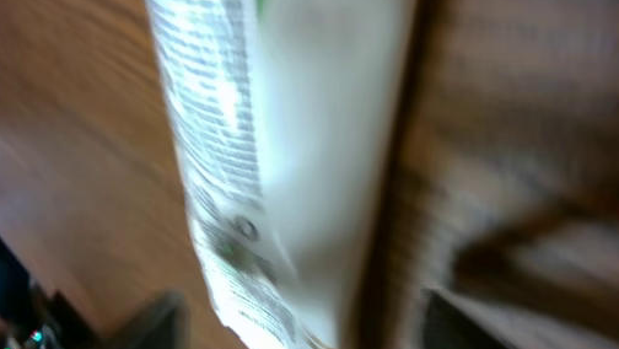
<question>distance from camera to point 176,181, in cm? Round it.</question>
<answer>In this image, the depth of point 176,181 is roughly 17 centimeters.</answer>
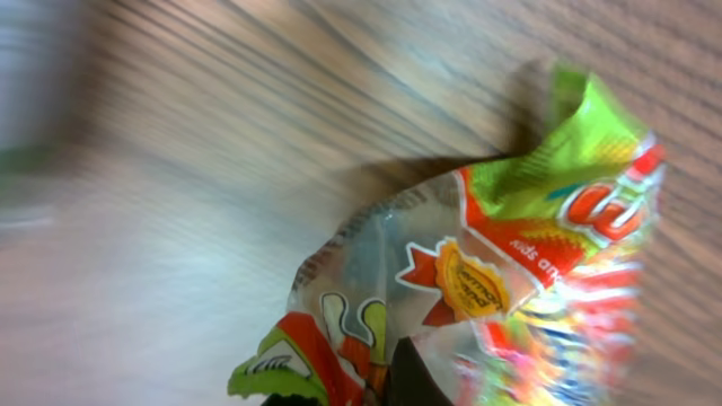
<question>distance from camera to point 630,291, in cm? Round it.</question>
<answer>In this image, the depth of point 630,291 is roughly 17 centimeters.</answer>
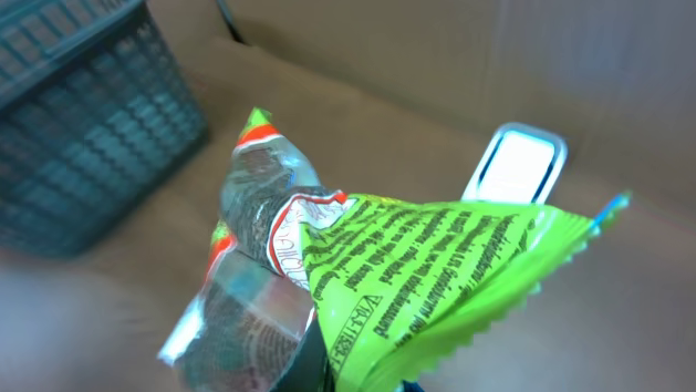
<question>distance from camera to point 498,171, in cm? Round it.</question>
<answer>In this image, the depth of point 498,171 is roughly 45 centimeters.</answer>
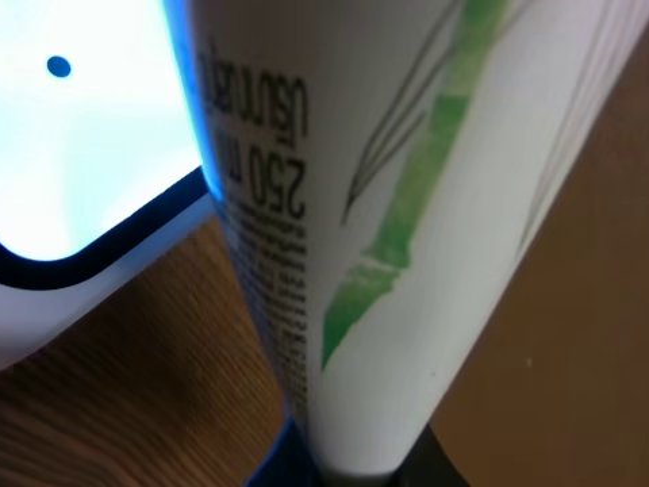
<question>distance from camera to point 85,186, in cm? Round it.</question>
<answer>In this image, the depth of point 85,186 is roughly 10 centimeters.</answer>
